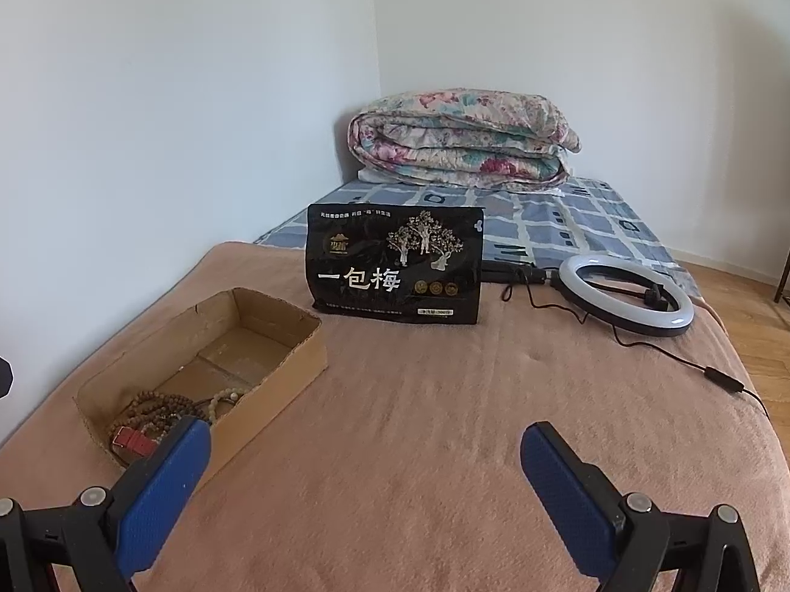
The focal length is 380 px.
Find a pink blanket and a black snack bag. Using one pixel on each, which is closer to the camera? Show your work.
Pink blanket: at (381, 534), depth ≈ 25.6 cm
Black snack bag: at (374, 259), depth ≈ 49.4 cm
Compare the depths: 25.6 < 49.4
Closer to the camera: pink blanket
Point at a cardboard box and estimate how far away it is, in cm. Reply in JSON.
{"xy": [242, 336], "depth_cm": 48.1}
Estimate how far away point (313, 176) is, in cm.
107.1
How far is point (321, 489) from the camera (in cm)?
29.5
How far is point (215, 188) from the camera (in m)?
0.702
